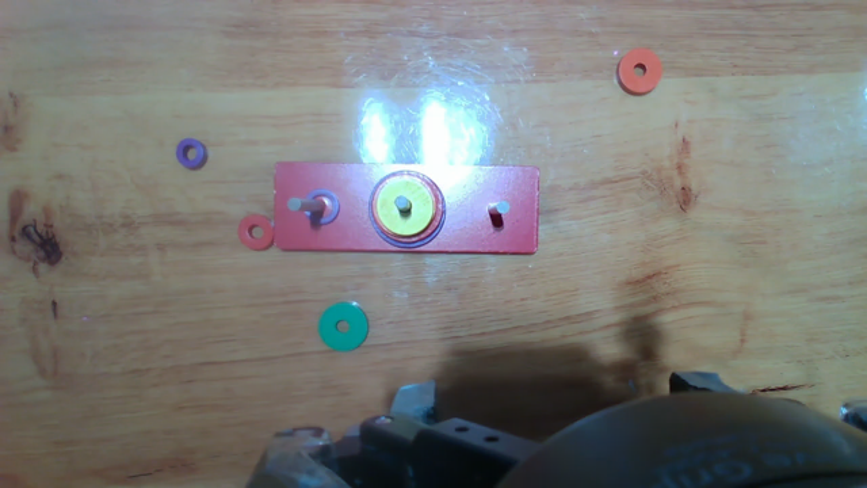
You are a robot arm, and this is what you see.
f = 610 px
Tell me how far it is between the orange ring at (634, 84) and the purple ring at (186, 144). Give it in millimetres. roughly 309 millimeters
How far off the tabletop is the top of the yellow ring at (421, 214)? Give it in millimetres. roughly 45 millimeters
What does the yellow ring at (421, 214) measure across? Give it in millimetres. roughly 37 millimeters
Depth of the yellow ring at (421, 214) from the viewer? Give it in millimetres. roughly 383 millimeters
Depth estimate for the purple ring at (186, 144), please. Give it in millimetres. roughly 422 millimeters
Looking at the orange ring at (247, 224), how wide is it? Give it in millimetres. roughly 24 millimeters
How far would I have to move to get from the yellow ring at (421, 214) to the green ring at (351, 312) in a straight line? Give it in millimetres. roughly 92 millimeters
